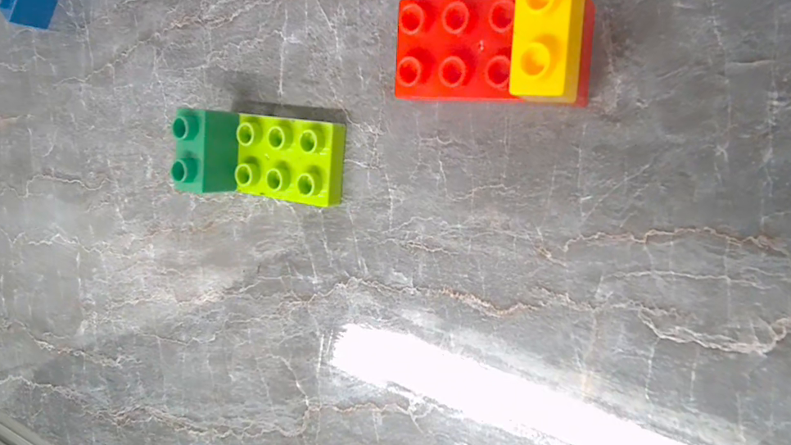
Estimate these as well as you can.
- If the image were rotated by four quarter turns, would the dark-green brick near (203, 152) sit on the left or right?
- left
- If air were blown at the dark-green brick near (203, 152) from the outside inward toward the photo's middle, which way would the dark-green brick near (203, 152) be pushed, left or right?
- right
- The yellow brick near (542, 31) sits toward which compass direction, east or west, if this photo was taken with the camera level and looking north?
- east
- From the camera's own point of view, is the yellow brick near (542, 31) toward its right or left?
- right
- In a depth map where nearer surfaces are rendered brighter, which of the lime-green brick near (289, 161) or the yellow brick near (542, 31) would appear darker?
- the lime-green brick
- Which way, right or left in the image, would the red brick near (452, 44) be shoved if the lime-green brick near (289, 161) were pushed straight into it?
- right
